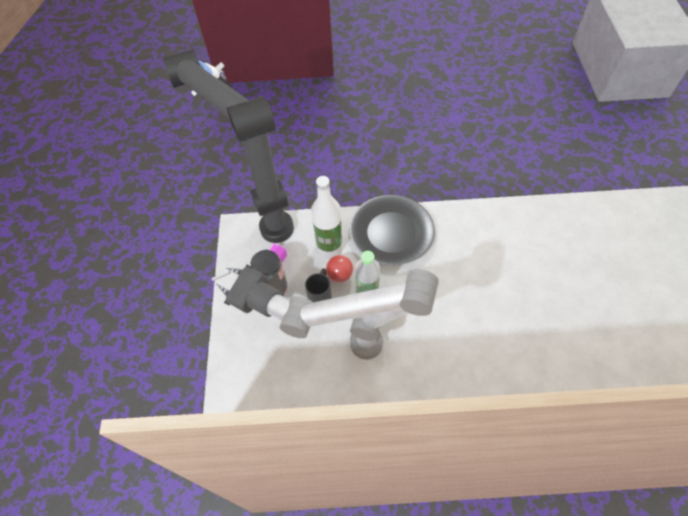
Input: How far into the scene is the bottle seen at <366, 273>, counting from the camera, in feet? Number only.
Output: 4.2
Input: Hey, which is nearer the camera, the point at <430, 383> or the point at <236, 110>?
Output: point at <236, 110>
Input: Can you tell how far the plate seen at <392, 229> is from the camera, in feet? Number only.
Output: 5.0
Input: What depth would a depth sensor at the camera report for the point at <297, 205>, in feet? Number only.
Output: 8.2
